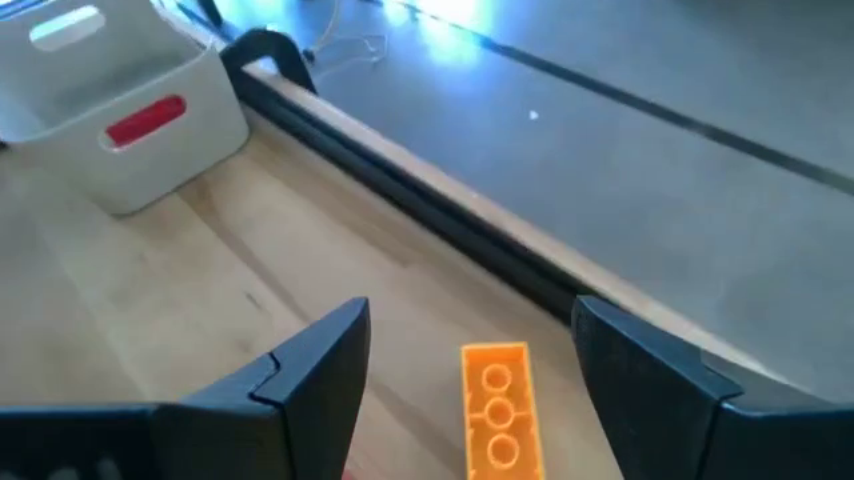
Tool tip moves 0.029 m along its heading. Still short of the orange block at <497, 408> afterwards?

Yes

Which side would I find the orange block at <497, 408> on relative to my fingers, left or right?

Right

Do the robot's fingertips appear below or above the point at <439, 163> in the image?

Below

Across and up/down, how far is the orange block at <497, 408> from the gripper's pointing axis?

0.018 m to the right, 0.085 m down

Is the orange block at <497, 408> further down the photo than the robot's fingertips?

Yes

